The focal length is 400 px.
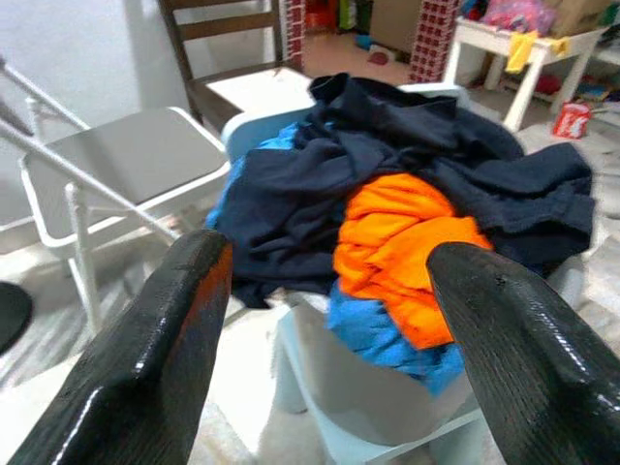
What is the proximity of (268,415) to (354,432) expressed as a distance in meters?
0.38

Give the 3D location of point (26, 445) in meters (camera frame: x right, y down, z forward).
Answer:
(-0.040, 0.029, 0.055)

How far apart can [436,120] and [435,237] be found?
0.18 meters

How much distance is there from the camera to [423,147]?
441 mm

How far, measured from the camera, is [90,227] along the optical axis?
0.71 meters

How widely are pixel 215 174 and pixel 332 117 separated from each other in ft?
1.50

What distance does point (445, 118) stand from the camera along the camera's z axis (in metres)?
0.47

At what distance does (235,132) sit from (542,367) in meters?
0.48

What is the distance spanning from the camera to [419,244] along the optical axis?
13.21 inches

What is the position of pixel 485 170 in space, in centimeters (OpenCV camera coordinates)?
(20.4, -7.8, 47.2)

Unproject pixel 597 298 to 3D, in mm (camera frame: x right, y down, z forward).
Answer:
(815, 183, 1148)

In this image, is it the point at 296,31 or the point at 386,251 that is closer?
the point at 386,251

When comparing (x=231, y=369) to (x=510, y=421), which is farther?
(x=231, y=369)

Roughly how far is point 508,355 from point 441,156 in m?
0.41

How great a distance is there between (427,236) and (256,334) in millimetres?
768

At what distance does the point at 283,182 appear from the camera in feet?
1.19

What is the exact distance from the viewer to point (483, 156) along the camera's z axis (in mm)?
502

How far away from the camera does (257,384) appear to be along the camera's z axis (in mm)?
928

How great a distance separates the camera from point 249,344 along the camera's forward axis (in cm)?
100.4

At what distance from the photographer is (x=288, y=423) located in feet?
2.83

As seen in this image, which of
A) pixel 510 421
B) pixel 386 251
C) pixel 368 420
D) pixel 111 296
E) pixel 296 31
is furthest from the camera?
pixel 296 31

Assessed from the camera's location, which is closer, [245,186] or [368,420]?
[245,186]

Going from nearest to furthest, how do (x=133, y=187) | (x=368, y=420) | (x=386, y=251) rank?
(x=386, y=251), (x=368, y=420), (x=133, y=187)
